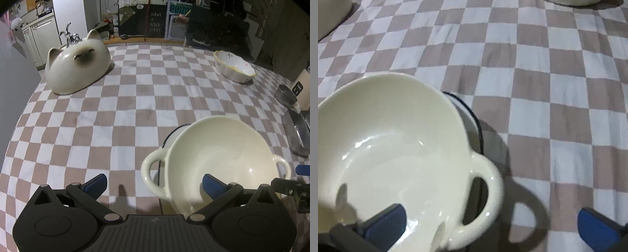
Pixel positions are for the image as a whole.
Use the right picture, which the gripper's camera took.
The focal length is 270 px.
| camera distance difference the spot at pixel 571,7 vs the spot at pixel 408,98 (centimetres) | 11 |
| the spot at pixel 436,133 distance to camera (centimetres) | 22 |
| distance the spot at pixel 423,210 to the spot at pixel 570,51 (centimetres) | 23 |
| viewer distance to the spot at pixel 550,224 (centimetres) | 19 |
